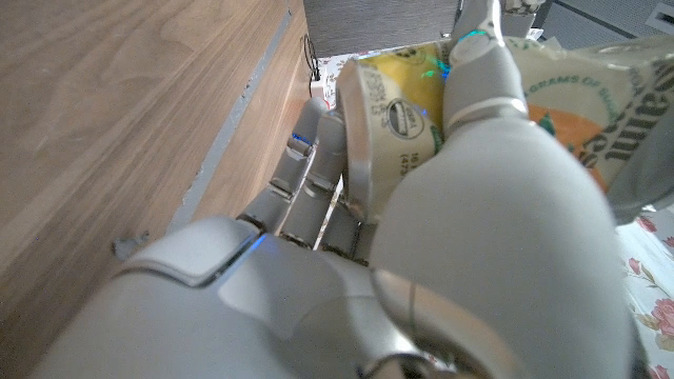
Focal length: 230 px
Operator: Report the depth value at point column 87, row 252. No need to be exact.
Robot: 0.13 meters from the camera.
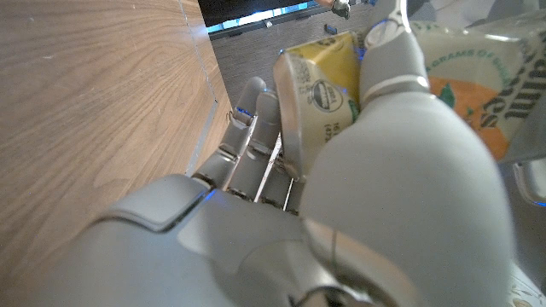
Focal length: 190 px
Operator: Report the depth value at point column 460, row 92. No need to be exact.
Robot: 0.10 meters from the camera.
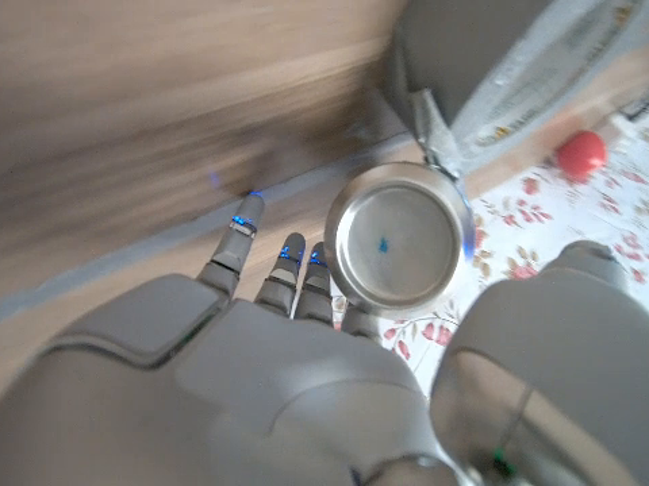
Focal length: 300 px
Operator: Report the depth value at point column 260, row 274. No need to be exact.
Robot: 0.30 meters from the camera.
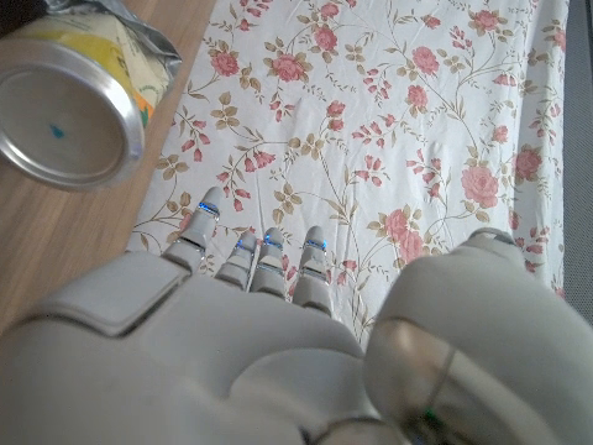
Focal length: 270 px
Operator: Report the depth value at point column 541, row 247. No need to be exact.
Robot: 0.59 meters from the camera.
